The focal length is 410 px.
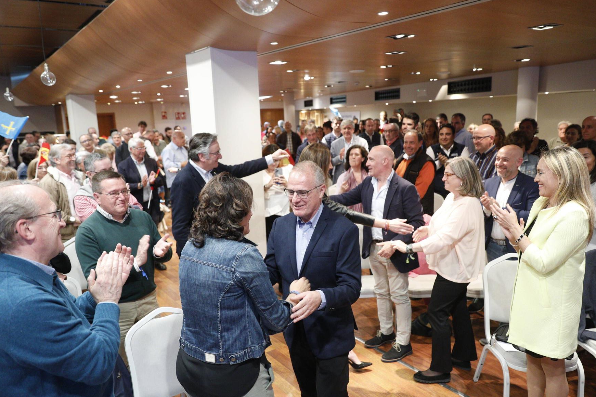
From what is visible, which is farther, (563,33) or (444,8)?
(563,33)

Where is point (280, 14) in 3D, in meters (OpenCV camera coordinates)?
(-0.18, -1.79, 3.96)

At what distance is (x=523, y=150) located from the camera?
4.77 metres

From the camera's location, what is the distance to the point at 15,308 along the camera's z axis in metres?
1.20

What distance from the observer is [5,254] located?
1.28 meters

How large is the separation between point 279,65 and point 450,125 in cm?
387

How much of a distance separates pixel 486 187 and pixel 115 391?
11.2 ft

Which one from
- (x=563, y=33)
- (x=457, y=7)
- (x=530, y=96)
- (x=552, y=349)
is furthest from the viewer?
(x=530, y=96)

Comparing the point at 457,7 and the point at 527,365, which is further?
the point at 457,7

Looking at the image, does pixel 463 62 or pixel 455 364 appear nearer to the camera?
pixel 455 364

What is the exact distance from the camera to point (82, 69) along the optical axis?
8796 millimetres

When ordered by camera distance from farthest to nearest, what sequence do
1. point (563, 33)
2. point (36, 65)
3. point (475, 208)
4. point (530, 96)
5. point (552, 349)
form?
point (36, 65) > point (530, 96) > point (563, 33) > point (475, 208) > point (552, 349)

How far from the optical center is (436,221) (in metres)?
3.10

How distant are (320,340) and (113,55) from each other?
6753 mm

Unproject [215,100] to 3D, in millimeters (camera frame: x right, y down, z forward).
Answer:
(-1058, -1256, 5160)

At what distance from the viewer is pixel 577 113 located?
11859 millimetres

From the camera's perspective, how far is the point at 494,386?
3067mm

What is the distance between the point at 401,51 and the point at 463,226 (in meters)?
5.01

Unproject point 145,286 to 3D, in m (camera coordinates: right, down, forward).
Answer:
(-0.99, 0.57, 2.61)

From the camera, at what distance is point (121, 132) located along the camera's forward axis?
330 inches

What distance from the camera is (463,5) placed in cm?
400

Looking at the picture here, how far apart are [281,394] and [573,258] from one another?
2197 millimetres

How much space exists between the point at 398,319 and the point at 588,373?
4.86ft
